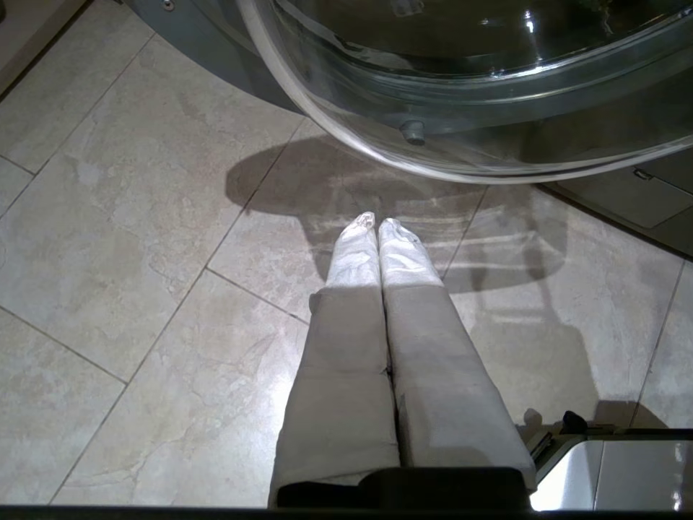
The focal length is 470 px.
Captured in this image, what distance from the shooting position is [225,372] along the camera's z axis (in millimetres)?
694

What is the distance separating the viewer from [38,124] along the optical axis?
0.816m

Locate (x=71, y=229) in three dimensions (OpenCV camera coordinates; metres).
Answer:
(-0.453, -0.050, 0.757)

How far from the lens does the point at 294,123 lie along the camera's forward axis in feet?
2.775

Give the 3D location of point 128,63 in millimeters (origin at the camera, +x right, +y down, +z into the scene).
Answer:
(-408, -366, 865)

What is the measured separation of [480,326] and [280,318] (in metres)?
0.311

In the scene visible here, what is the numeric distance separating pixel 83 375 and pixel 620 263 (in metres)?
0.865

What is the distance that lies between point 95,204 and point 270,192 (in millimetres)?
293

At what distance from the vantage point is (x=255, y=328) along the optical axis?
71.8 cm

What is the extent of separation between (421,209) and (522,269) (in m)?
0.191

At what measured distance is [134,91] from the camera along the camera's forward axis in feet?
2.779

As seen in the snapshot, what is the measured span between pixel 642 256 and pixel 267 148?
658 mm

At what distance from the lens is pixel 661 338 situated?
0.739 metres

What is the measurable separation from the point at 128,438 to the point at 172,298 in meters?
0.211

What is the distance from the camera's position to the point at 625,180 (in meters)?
0.686

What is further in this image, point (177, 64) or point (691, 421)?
point (177, 64)

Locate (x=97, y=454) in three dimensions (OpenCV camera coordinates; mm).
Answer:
(-354, 277, 649)

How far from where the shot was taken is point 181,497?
2.095 feet

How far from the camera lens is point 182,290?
28.81 inches

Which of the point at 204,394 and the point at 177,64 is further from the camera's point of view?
the point at 177,64
